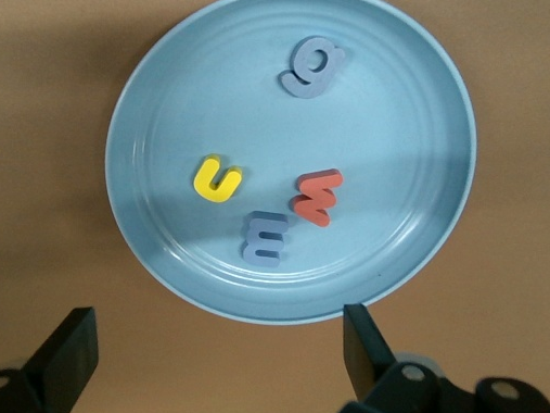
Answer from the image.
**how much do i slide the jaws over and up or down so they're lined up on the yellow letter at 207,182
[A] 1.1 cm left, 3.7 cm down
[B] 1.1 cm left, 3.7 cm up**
B

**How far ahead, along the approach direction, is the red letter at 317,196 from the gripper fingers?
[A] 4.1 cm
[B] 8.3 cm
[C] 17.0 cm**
B

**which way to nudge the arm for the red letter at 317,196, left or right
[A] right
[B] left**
A

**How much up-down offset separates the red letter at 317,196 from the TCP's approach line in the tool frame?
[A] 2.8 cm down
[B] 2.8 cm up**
B

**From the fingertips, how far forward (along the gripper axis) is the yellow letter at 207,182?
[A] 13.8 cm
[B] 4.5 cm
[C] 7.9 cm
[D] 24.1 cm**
C

